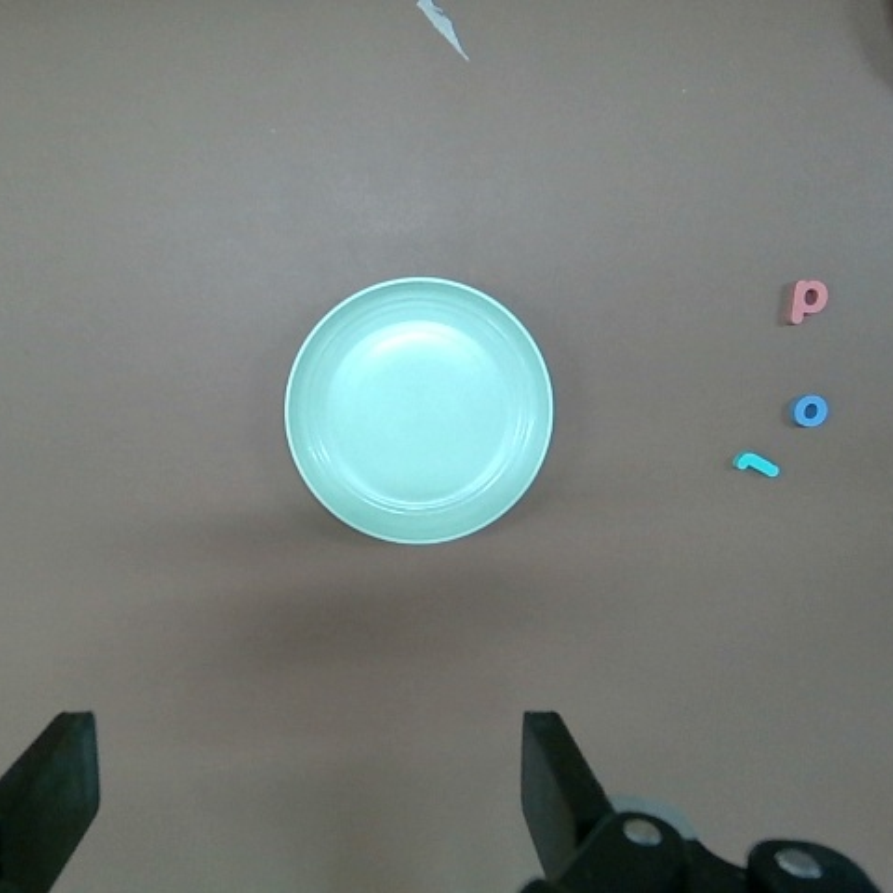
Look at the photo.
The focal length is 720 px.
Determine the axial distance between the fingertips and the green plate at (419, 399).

approximately 393 mm

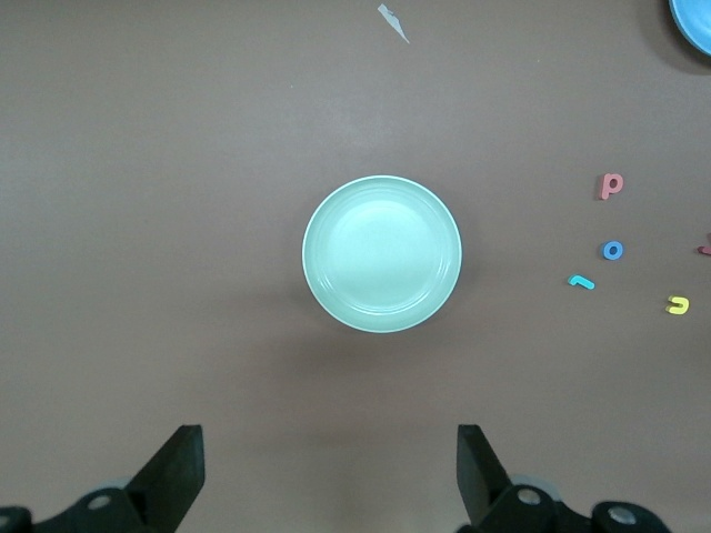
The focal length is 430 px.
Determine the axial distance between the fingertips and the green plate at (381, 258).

approximately 395 mm

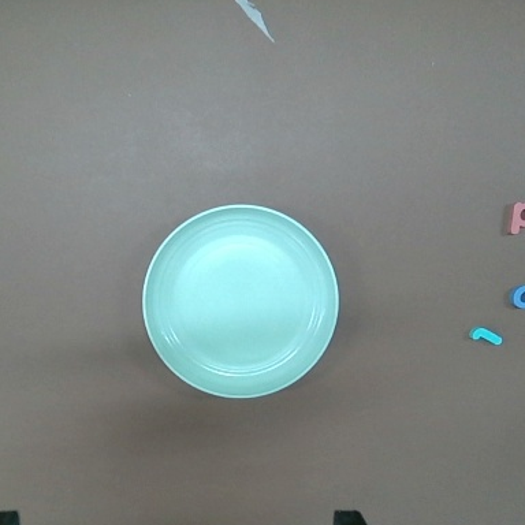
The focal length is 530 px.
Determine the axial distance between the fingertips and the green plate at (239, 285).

approximately 394 mm

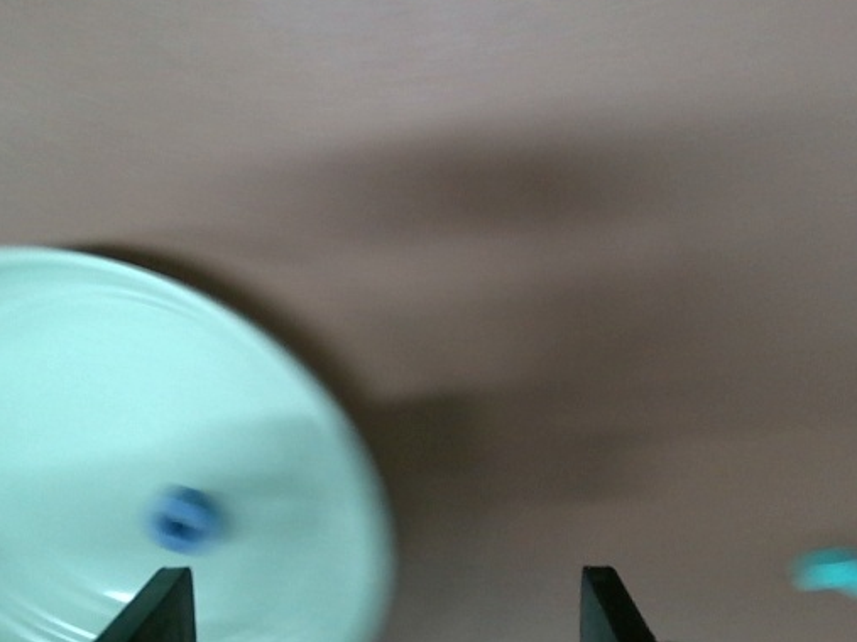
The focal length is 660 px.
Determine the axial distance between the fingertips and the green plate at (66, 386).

approximately 67 mm

